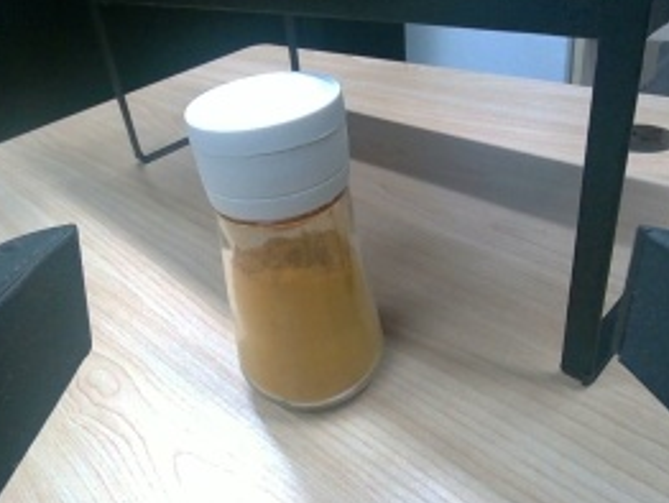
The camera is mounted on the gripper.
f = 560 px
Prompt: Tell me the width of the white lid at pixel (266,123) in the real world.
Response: 6.5cm

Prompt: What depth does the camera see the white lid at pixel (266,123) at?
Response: 21.7cm

